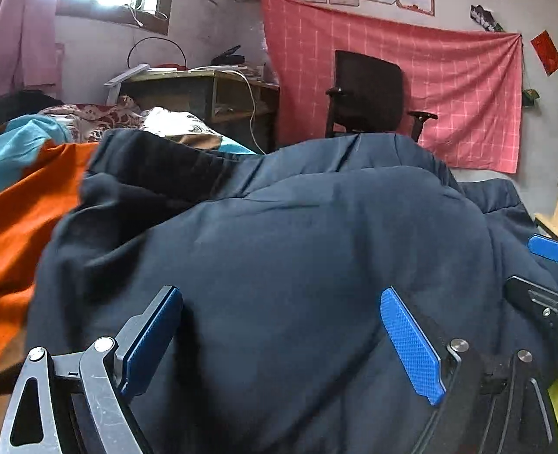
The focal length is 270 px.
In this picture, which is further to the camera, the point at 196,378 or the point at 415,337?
the point at 196,378

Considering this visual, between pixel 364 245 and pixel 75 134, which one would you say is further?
pixel 75 134

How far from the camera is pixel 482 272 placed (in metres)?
0.115

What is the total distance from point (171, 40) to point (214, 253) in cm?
120.3

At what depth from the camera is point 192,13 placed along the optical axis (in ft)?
3.125

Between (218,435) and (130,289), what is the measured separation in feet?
0.284

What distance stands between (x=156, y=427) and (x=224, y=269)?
0.278 feet

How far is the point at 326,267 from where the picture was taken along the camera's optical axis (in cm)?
12.3

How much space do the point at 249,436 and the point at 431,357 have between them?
0.076 meters

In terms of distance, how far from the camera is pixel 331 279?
12.0 centimetres

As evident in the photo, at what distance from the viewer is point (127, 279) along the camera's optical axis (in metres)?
0.129

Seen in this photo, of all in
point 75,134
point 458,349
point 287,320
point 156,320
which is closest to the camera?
point 458,349

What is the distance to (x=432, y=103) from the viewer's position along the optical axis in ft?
4.530

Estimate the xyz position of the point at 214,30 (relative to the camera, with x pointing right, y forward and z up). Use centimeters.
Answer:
(-37.2, 119.1, 111.5)

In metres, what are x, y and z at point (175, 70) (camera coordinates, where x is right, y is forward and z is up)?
(-0.315, 0.663, 0.469)

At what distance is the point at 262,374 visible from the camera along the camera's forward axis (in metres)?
0.099

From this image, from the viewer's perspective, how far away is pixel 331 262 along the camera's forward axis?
0.124 meters

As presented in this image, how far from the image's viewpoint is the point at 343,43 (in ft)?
4.342

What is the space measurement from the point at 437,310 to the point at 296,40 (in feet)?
5.647

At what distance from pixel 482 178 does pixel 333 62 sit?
134.8cm

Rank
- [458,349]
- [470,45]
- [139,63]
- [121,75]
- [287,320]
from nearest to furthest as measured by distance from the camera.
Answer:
1. [458,349]
2. [287,320]
3. [121,75]
4. [139,63]
5. [470,45]

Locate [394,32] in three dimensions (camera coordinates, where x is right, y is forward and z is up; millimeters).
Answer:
(729, 1223, 1200)

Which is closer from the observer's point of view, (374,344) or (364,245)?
(374,344)
